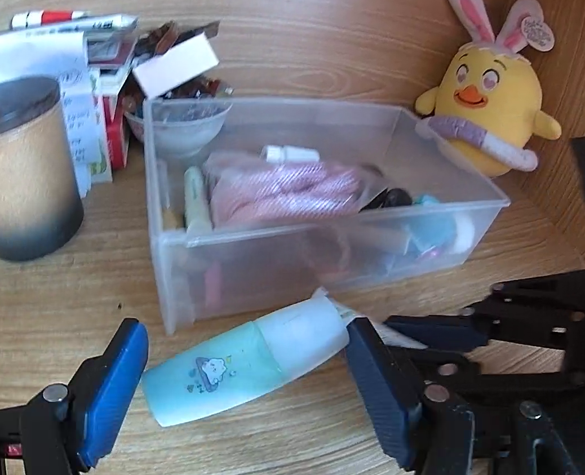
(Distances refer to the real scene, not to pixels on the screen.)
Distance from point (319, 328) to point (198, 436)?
9.5cm
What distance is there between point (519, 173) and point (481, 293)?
28.4cm
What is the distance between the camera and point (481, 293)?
26.3cm
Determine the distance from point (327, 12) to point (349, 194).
29.9cm
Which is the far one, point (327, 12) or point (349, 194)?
point (327, 12)
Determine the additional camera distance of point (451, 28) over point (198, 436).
24.2cm
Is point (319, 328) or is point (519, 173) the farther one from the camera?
point (519, 173)
